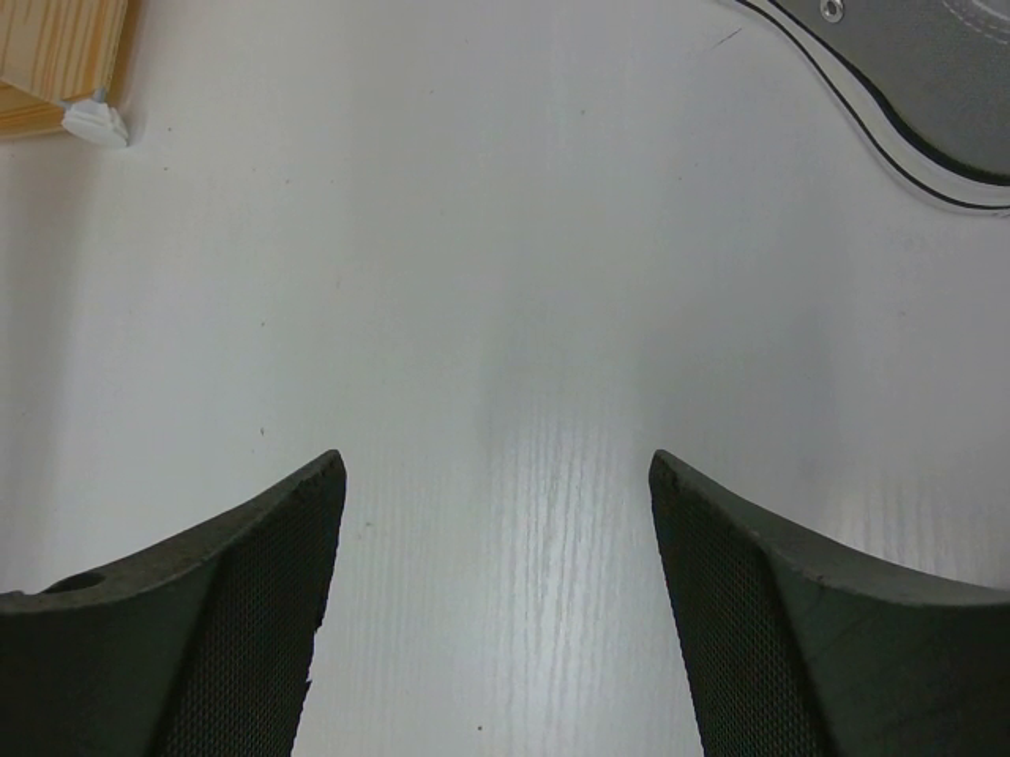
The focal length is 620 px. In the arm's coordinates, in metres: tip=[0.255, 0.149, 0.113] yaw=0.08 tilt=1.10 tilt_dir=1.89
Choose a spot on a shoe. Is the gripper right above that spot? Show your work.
Shoe: at (917, 70)
Where the gripper would land: (610, 476)
Error right in the image: about 0.107 m
Error up in the image: about 0.110 m
Image right, in the arm's axes = (cos(yaw), sin(yaw)) = (cos(0.08), sin(0.08)) = (0.997, 0.080)
Image up, in the arm's axes = (-sin(yaw), cos(yaw)) = (-0.080, 0.997)
Move = error right * image right + error up * image up = 0.107 * (0.997, 0.080) + 0.110 * (-0.080, 0.997) = (0.098, 0.118) m
Target = tip + move = (0.255, 0.149) + (0.098, 0.118) = (0.353, 0.267) m
Distance to move = sqrt(0.098^2 + 0.118^2) = 0.153 m
Lined up (within 0.02 m)? 0.153 >= 0.02, so no
